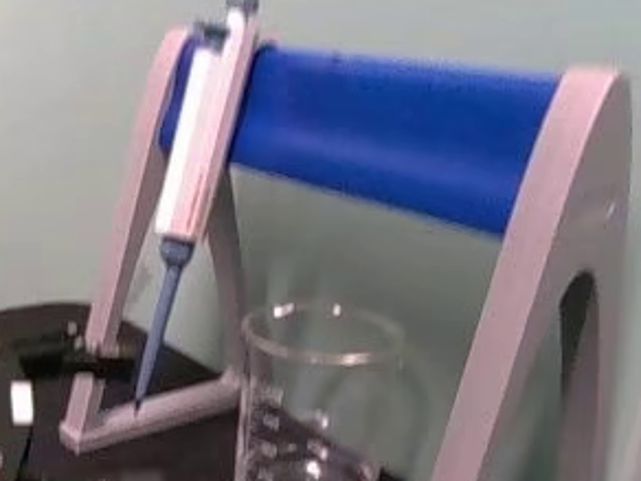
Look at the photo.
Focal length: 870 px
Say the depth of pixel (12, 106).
From where the picture was taken, pixel (12, 106) is about 94.9 centimeters away.
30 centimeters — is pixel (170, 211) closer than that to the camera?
No.
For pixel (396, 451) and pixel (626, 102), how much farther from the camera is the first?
Depth-wise, pixel (396, 451) exceeds pixel (626, 102) by 21.6 centimeters.
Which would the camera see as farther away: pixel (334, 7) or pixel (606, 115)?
Comparing pixel (606, 115) and pixel (334, 7), the more distant object is pixel (334, 7).
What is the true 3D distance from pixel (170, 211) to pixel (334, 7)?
Straight-line distance, pixel (170, 211) to pixel (334, 7): 18.8 centimeters.
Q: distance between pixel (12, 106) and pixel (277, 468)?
From pixel (12, 106) to pixel (277, 468) it is 62.8 centimeters.
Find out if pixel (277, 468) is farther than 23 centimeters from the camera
Yes.
